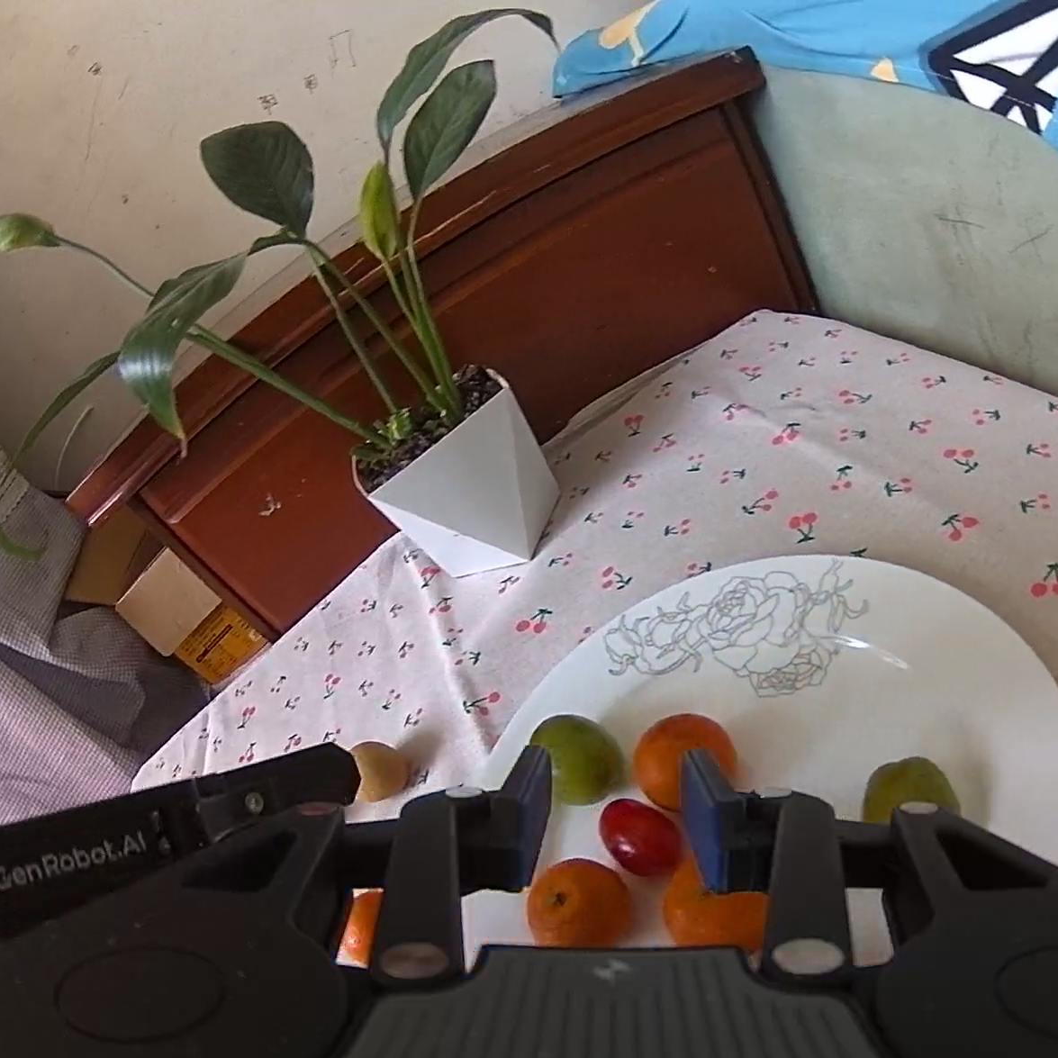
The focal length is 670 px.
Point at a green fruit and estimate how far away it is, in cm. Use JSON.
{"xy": [585, 757], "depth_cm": 21.0}
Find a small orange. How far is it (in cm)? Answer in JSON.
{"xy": [581, 904], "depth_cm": 17.5}
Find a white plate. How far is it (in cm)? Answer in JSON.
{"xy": [831, 668], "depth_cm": 21.5}
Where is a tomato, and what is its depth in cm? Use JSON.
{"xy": [646, 843], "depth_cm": 18.7}
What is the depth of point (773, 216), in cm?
38.5
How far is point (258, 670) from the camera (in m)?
0.40
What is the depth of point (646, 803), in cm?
21.5
